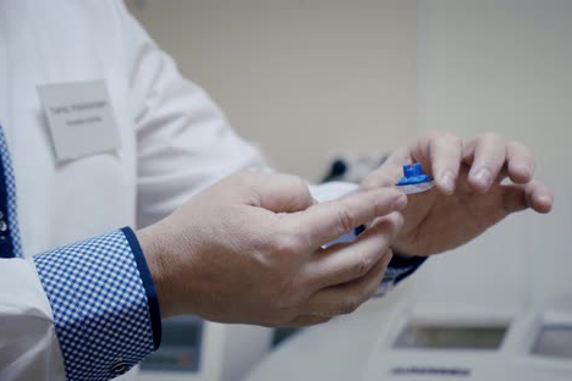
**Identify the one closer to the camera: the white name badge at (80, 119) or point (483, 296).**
the white name badge at (80, 119)

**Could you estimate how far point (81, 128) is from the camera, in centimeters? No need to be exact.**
44 cm

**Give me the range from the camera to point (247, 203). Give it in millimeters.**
350 mm

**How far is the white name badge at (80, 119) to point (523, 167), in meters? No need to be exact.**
0.28 m

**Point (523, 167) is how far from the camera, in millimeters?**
392 mm

